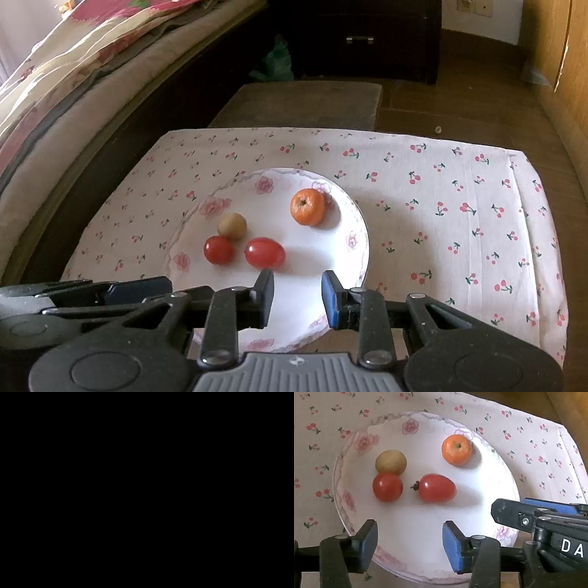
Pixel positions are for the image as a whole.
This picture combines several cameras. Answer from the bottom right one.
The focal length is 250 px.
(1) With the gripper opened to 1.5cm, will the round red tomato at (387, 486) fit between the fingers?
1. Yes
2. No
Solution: 2
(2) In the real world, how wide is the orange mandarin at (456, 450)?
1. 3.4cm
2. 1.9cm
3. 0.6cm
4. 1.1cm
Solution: 1
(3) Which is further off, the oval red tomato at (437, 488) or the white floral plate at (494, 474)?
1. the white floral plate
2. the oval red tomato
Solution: 1
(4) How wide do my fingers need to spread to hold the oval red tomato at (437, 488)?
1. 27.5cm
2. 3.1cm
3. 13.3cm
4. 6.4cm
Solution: 2
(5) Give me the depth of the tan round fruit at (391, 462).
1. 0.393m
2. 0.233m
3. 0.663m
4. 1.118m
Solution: 2
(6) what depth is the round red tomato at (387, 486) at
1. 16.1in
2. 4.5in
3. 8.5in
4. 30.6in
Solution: 3
